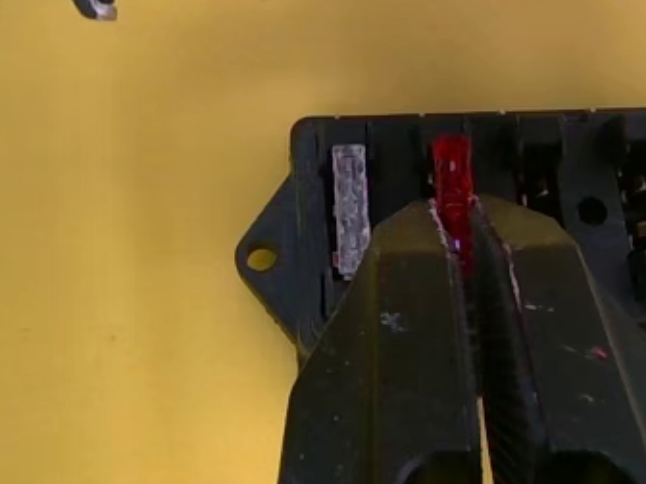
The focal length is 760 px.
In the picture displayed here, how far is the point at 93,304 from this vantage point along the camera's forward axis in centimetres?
13.5

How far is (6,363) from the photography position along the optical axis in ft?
0.435

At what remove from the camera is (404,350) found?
65mm

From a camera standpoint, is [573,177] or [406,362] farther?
[573,177]

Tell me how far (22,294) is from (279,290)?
4.6 centimetres

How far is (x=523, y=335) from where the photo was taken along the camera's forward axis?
0.066 m

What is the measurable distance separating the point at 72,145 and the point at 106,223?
1.7 cm

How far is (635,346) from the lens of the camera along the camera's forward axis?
2.61 inches

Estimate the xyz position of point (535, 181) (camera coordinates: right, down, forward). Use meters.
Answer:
(0.035, -0.010, 0.122)

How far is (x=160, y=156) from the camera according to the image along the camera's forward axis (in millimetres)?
141

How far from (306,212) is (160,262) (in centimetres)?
3.0

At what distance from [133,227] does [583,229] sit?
0.254 feet

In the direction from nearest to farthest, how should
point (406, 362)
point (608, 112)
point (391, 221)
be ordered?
point (406, 362), point (391, 221), point (608, 112)

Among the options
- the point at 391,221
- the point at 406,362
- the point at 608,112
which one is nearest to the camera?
the point at 406,362

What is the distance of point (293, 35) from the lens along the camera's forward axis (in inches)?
5.89

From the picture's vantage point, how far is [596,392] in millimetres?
61

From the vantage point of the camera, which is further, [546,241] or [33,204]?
[33,204]

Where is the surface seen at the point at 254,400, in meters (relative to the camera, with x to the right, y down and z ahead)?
(-0.011, 0.026, 0.130)

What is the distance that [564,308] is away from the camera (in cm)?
6.8

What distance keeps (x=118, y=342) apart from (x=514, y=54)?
3.64 inches

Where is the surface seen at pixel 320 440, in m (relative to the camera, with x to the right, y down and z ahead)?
(0.000, 0.016, 0.063)

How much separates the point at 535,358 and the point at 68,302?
93 millimetres
